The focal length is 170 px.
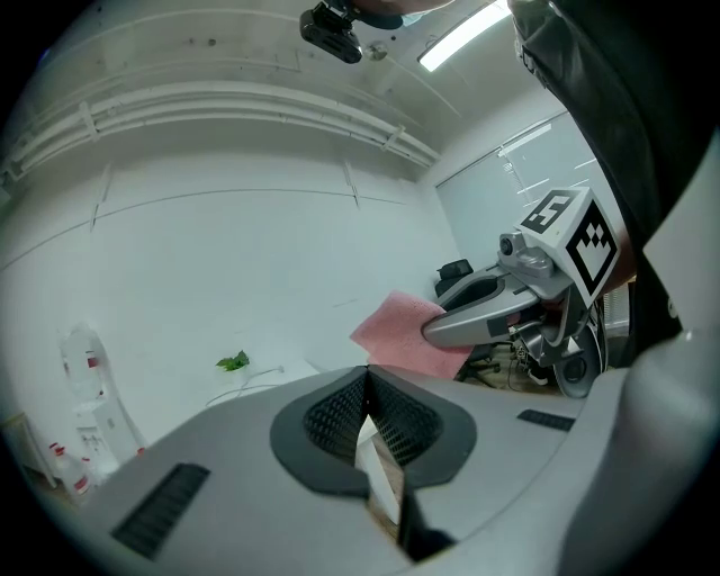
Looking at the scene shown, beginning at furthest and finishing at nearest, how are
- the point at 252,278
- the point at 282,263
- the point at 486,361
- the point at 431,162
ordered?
1. the point at 431,162
2. the point at 486,361
3. the point at 282,263
4. the point at 252,278

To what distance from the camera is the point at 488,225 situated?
6.341 feet

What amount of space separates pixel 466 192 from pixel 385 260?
5.434ft

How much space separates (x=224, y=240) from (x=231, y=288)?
371 millimetres

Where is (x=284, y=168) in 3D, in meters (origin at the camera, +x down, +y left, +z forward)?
(-1.181, 0.786, 1.404)

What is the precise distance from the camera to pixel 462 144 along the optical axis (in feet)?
6.061

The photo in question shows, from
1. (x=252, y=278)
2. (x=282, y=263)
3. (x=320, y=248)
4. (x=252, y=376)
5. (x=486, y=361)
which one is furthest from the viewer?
(x=486, y=361)

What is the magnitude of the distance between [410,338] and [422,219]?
274.8 centimetres

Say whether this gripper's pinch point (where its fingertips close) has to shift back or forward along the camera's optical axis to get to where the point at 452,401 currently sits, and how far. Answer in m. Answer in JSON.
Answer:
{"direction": "back", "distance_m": 0.054}

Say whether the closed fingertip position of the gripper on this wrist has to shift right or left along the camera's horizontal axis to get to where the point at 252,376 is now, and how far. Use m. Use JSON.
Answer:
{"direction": "left", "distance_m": 0.746}

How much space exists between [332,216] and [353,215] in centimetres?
26.5

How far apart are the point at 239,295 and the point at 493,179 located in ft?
10.019

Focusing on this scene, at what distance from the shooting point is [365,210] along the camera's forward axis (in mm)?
1856

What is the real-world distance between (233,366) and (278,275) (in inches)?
27.56

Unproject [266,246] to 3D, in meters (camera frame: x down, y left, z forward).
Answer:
(-0.306, 0.748, 1.191)

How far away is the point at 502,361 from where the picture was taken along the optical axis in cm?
153.1

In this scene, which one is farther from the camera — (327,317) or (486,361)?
(486,361)

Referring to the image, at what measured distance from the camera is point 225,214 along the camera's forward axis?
1047 millimetres

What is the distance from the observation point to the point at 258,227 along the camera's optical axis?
1180 mm

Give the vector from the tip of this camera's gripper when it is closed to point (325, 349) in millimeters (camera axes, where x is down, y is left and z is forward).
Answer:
(444, 302, 1168)

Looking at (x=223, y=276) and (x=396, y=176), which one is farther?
(x=396, y=176)

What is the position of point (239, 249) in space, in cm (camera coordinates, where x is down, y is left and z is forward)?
(-27.4, 90.9, 107.2)

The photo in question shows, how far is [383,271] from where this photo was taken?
179.3 centimetres

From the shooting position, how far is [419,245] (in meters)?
2.274

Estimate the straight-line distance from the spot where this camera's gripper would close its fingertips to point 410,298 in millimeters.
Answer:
73

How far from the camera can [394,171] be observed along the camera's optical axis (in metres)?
2.437

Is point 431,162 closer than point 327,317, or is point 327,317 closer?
point 327,317
